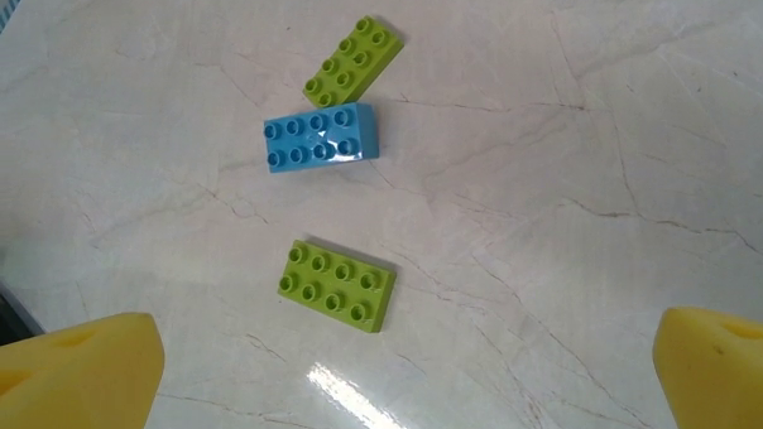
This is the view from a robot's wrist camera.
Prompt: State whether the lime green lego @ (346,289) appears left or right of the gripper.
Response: Going by the photo, left.

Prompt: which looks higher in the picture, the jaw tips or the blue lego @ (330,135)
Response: The blue lego @ (330,135) is higher in the picture.

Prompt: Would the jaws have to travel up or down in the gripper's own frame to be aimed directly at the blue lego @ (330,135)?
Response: You'd move down.

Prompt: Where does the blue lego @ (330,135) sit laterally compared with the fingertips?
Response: Something like 0.040 m left.

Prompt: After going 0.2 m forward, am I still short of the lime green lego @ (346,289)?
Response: No

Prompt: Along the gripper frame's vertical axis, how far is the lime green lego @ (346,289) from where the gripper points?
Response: The gripper should go 0.106 m down.

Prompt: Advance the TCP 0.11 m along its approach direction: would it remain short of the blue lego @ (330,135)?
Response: Yes

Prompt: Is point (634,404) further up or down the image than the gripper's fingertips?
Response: In the image, point (634,404) appears further down.

